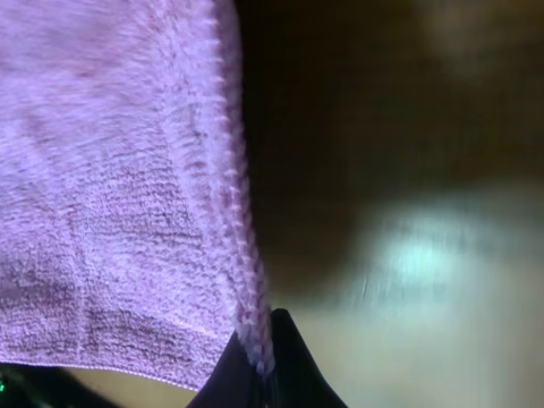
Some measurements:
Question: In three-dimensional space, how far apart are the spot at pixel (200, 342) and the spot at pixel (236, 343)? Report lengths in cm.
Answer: 7.8 cm.

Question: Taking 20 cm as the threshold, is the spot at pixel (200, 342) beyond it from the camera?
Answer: No.

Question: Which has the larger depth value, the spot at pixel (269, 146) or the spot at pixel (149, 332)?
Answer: The spot at pixel (149, 332).

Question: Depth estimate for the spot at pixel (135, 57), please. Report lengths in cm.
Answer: 11.0 cm.

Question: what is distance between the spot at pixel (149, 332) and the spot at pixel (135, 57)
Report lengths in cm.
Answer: 10.9 cm.

